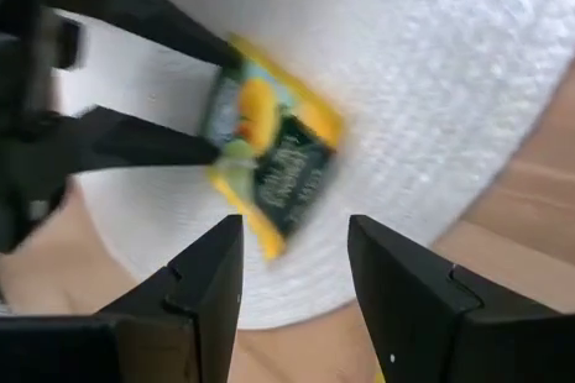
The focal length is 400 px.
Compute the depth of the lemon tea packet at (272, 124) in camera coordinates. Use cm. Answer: 15.8 centimetres
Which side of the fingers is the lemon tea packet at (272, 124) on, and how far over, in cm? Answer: 0.8 centimetres left
